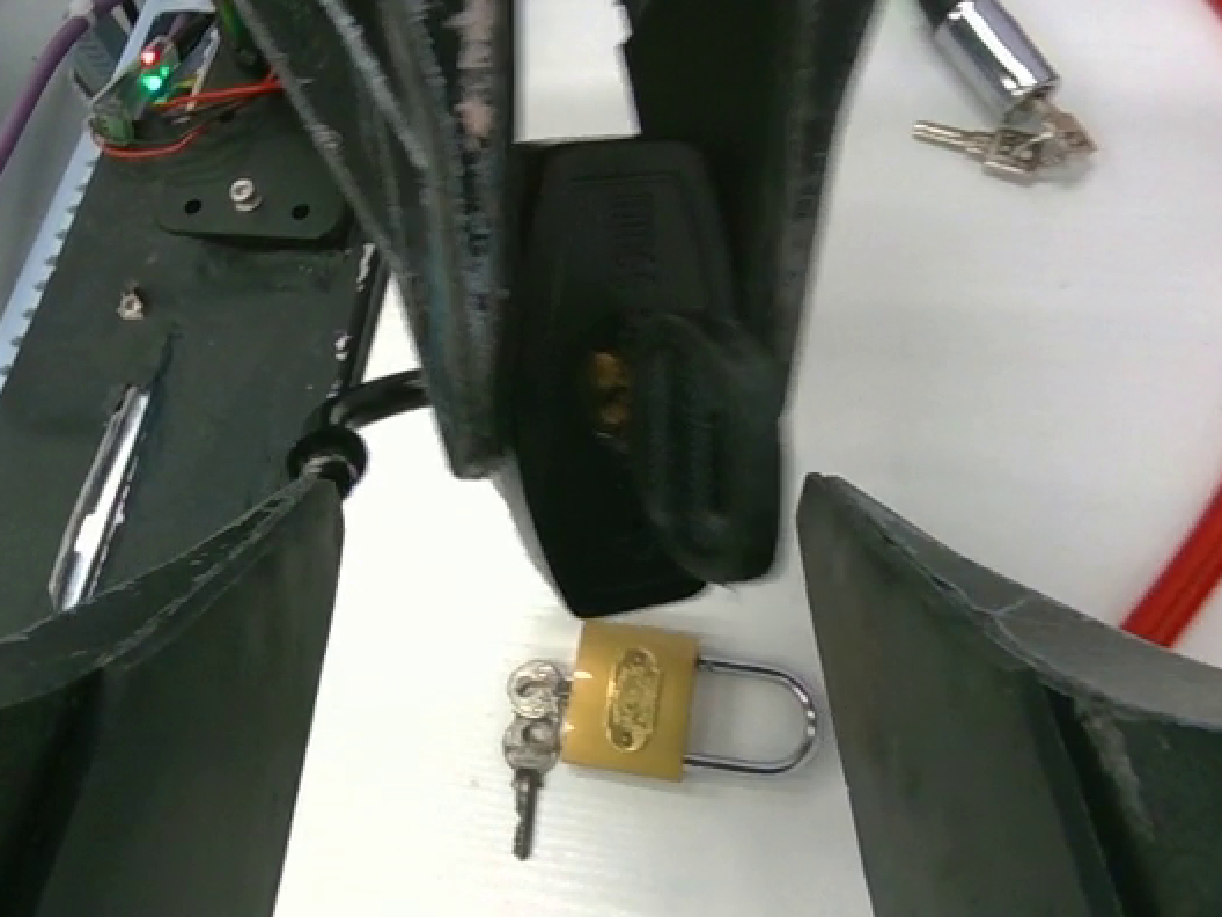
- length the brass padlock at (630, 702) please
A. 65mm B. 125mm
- A
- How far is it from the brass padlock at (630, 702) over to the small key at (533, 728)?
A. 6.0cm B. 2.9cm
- B
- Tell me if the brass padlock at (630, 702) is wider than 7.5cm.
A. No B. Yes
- A
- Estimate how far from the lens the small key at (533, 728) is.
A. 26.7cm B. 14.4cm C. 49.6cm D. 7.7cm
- A
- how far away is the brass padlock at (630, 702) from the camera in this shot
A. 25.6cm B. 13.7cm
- A
